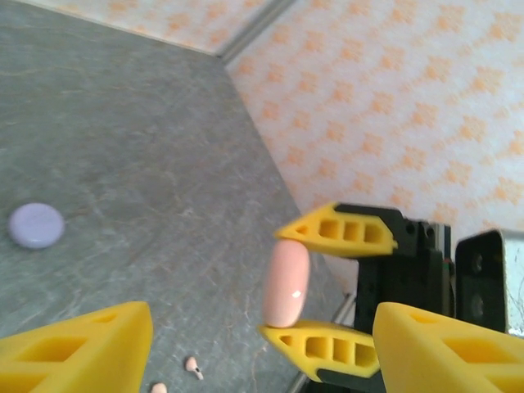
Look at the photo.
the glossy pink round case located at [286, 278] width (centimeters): 2
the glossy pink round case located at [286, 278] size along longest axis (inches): 2
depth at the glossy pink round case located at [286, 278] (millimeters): 161
